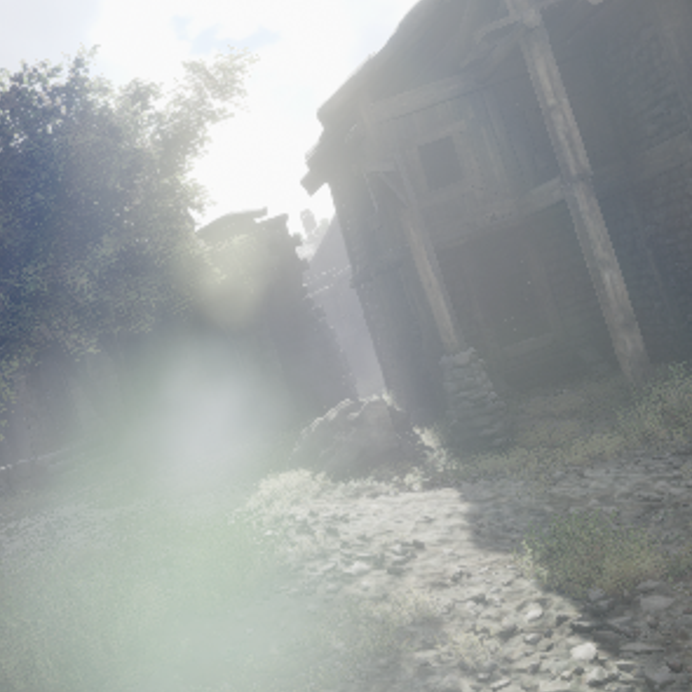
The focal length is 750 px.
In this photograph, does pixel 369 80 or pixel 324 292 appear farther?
pixel 324 292

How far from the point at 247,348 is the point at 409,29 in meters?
10.8

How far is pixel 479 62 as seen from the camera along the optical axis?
14701 millimetres

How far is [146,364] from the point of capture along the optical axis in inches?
974

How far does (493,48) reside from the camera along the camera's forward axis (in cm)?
1420

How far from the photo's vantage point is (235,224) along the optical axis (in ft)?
72.6

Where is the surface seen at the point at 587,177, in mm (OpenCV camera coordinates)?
(3811, -2783, 13084)

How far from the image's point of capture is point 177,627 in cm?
745

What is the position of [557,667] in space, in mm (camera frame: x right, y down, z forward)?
(1496, 2373, 5960)

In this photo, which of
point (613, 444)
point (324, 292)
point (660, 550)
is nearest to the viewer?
point (660, 550)

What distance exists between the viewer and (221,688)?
629cm

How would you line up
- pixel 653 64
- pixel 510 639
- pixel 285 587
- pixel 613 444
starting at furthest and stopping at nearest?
pixel 653 64 → pixel 613 444 → pixel 285 587 → pixel 510 639

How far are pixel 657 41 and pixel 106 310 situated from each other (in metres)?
13.3

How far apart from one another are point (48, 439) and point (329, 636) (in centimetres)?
2212

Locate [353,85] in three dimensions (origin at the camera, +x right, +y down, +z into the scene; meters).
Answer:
(0.04, -5.21, 15.10)

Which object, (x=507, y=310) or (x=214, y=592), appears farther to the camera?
(x=507, y=310)

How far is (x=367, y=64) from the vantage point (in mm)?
15166

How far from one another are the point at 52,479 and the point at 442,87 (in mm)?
16696

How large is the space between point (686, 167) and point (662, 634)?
10100mm

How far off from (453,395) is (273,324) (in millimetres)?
13624

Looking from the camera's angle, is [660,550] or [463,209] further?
[463,209]

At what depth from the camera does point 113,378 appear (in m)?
24.1

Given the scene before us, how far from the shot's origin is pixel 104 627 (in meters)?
7.40
